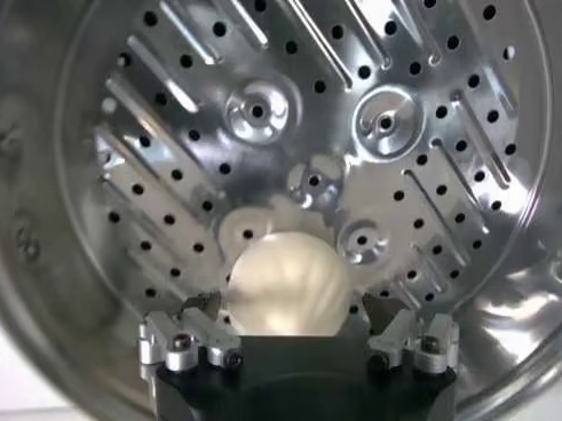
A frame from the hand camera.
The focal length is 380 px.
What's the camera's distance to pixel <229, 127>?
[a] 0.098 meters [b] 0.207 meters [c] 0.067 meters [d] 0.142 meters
b
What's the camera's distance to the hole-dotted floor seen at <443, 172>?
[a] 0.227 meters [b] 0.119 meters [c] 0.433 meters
a
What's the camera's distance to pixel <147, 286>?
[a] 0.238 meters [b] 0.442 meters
a
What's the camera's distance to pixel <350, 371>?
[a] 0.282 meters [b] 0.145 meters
b
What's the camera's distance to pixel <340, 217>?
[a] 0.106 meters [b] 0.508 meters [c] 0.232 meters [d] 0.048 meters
c
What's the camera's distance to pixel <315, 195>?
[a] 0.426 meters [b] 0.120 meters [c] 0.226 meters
c
